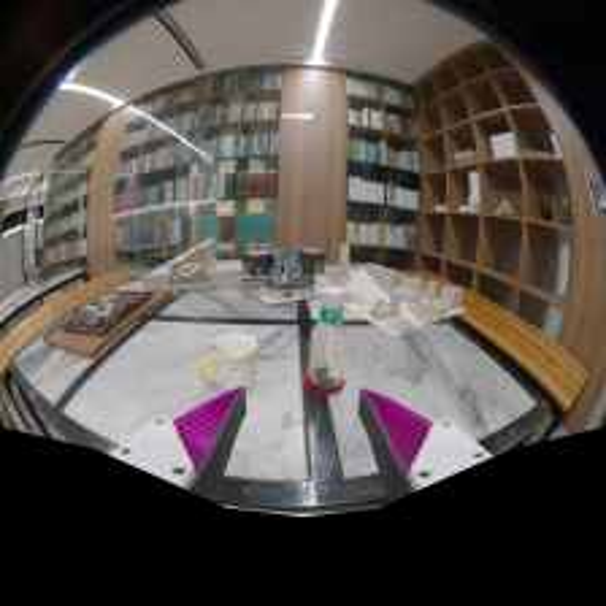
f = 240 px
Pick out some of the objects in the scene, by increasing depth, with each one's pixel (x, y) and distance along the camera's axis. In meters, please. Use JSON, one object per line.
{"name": "clear glass bottle", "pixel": [328, 336], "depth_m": 0.419}
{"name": "white yellow mug", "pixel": [234, 355], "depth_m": 0.501}
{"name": "white architectural model", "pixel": [396, 304], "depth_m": 0.834}
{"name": "white architectural model", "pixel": [196, 269], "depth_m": 1.107}
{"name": "wooden cube shelf", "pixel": [491, 288], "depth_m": 1.793}
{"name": "wooden cube shelf", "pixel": [463, 228], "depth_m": 2.022}
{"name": "bookshelf", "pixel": [198, 158], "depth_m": 2.138}
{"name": "wooden cube shelf", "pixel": [453, 271], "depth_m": 2.164}
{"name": "teal book", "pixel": [206, 225], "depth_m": 2.437}
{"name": "teal book", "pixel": [247, 225], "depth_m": 2.464}
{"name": "bookshelf", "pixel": [382, 177], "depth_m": 2.598}

